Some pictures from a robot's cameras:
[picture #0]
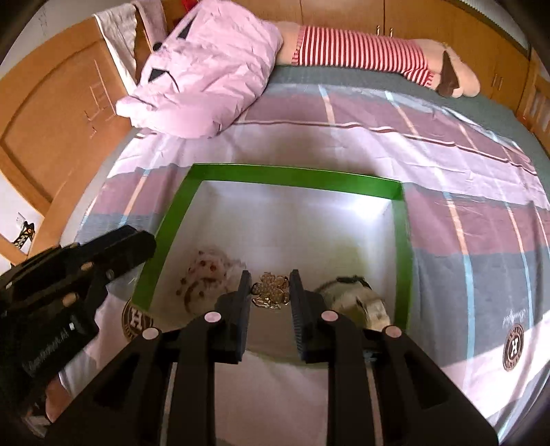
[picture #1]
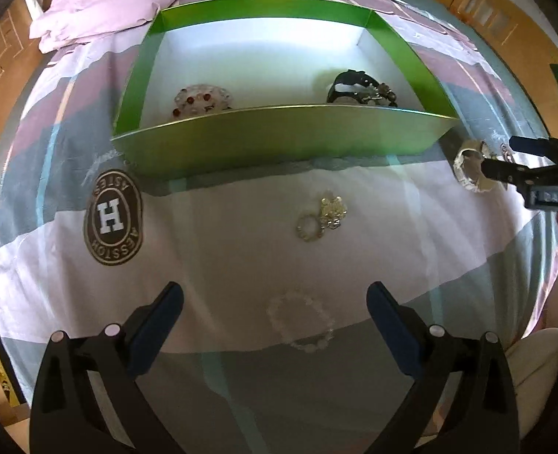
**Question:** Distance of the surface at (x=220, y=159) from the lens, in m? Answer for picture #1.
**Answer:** 0.161m

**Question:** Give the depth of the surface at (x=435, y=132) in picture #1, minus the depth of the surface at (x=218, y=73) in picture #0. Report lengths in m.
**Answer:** -0.251m

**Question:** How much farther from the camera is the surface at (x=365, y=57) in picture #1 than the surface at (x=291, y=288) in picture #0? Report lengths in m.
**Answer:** 0.121m

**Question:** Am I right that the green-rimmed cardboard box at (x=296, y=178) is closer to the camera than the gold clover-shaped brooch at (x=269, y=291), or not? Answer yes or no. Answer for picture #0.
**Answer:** No

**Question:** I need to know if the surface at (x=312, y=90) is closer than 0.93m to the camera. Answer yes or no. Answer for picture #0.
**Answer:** Yes

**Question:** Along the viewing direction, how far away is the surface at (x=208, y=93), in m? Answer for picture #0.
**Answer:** 0.409m

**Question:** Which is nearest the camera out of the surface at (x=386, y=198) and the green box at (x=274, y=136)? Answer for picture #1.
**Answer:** The green box at (x=274, y=136)

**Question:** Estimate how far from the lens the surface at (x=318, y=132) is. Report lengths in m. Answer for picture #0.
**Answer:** 0.392m

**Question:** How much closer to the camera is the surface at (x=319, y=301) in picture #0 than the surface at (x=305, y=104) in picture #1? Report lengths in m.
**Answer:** 0.023m

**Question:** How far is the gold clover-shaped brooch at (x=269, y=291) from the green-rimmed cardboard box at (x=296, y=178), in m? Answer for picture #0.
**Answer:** 0.163m

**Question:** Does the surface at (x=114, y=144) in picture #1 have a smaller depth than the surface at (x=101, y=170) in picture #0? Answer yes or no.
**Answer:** Yes

